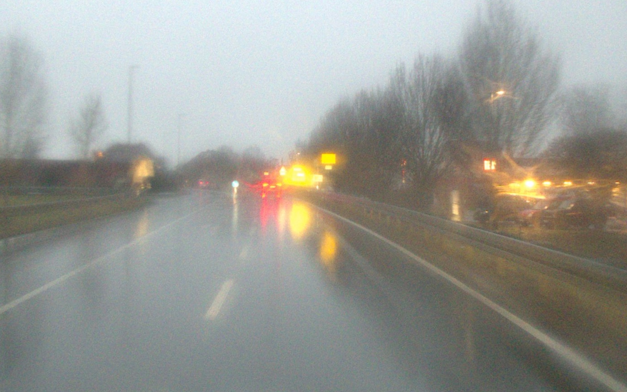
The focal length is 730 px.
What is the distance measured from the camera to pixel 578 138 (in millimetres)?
34546

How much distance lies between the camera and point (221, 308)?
875cm

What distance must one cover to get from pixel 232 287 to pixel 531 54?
15015mm

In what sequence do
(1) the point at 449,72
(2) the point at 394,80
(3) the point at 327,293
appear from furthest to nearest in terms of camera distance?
(3) the point at 327,293 > (2) the point at 394,80 > (1) the point at 449,72

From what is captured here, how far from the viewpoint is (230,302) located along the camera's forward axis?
9.18m

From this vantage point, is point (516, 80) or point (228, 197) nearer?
point (516, 80)

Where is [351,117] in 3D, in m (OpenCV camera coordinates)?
(2.32, -4.52, 44.19)

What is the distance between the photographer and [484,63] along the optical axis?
21.5 meters

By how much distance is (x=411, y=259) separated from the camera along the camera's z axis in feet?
45.1

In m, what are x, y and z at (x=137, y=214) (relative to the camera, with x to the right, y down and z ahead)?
(-17.20, 1.70, 70.81)

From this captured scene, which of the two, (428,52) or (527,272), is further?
(428,52)

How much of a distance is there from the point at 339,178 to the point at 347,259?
16.8ft

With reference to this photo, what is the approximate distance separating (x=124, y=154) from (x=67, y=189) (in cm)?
1432

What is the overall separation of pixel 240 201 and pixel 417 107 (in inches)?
1543

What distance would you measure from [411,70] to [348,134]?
14.8 meters

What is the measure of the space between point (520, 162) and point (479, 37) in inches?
152

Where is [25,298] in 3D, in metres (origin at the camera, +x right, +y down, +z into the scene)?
(-3.63, 1.22, 9.12)

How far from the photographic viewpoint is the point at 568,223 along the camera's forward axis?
41615 millimetres

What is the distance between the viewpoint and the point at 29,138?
30.3 metres

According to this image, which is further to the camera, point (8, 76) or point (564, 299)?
point (8, 76)

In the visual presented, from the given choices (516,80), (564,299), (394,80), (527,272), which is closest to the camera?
(564,299)

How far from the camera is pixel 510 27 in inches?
897

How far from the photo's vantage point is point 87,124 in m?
45.3
